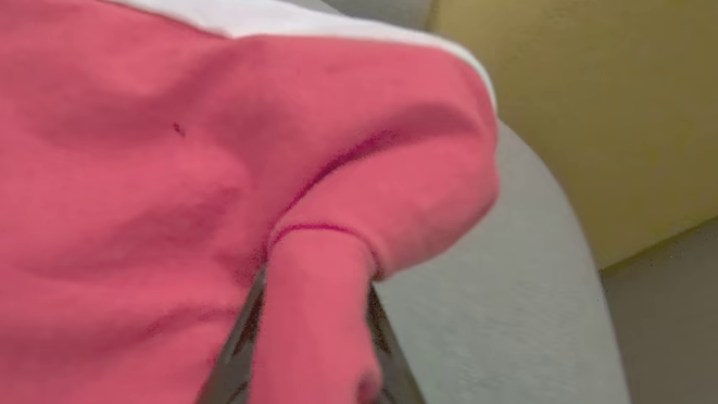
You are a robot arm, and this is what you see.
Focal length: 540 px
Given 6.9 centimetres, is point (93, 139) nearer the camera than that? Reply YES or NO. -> NO
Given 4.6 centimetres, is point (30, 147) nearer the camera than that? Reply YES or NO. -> NO
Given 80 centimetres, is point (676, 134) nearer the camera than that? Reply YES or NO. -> YES
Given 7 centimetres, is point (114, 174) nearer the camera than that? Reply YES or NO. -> NO
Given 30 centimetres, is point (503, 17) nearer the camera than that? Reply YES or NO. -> NO
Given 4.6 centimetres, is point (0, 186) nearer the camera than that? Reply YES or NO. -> NO
